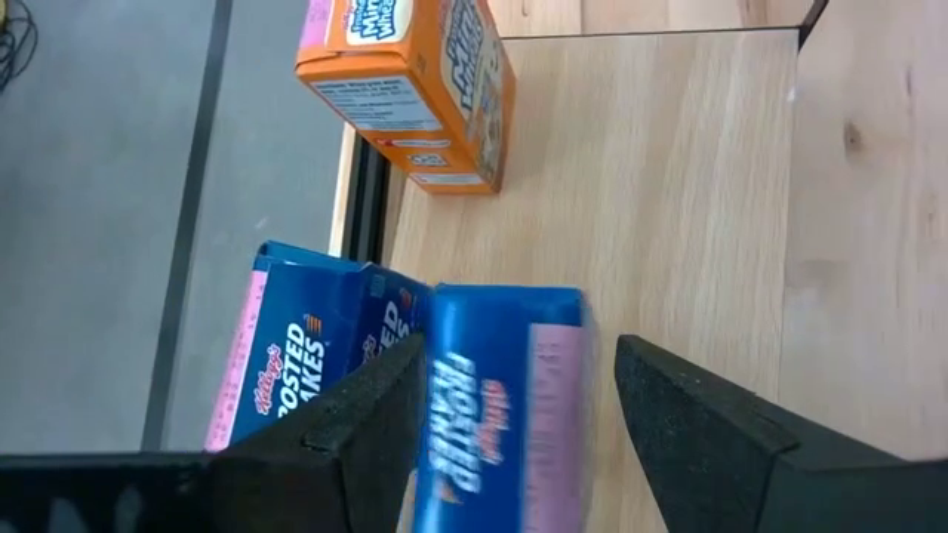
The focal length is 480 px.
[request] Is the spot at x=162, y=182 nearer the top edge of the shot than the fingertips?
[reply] Yes.
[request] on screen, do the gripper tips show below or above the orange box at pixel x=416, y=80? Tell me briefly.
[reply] The gripper tips appear below the orange box at pixel x=416, y=80 in the photo.
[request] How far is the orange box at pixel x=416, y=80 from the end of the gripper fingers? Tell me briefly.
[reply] Estimated at 4 inches.
